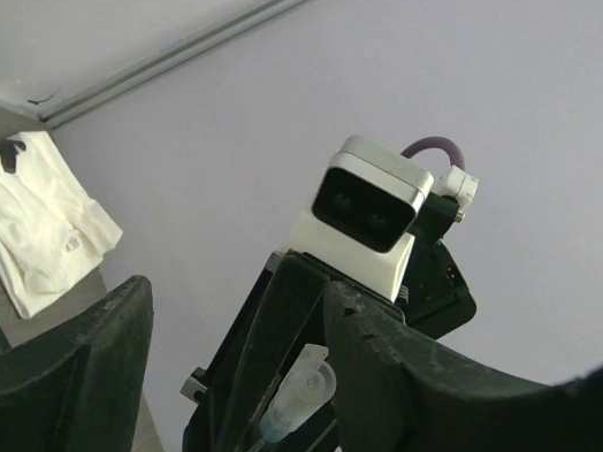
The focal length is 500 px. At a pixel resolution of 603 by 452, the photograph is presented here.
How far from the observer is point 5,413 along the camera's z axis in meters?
0.053

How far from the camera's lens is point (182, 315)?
2.699 ft

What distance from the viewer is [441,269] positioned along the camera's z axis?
29.3 cm

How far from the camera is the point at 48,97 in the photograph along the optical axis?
802mm

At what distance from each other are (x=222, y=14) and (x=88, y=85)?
261 millimetres

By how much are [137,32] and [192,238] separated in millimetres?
337

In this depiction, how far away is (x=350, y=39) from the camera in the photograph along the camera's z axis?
80.6 centimetres

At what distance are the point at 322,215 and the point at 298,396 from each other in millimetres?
82

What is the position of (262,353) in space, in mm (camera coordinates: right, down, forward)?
(-16, 52, 201)

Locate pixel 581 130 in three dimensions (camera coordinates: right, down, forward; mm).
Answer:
(401, -138, 763)

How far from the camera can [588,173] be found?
76.1 centimetres

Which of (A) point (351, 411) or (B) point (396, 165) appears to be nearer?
(A) point (351, 411)

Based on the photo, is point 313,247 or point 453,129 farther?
point 453,129

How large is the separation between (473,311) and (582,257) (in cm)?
53.9

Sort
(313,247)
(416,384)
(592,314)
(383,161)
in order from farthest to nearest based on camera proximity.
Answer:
1. (592,314)
2. (313,247)
3. (383,161)
4. (416,384)

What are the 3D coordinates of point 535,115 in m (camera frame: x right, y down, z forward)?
(0.341, -0.162, 0.771)

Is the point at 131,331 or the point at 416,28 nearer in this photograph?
the point at 131,331

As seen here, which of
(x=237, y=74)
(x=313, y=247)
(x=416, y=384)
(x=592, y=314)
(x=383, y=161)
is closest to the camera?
(x=416, y=384)

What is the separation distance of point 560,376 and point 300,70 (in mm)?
602

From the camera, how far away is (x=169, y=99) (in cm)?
83.7

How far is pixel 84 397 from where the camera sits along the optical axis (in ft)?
0.266

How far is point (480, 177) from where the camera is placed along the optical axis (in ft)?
2.552

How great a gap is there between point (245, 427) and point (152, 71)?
29.96 inches
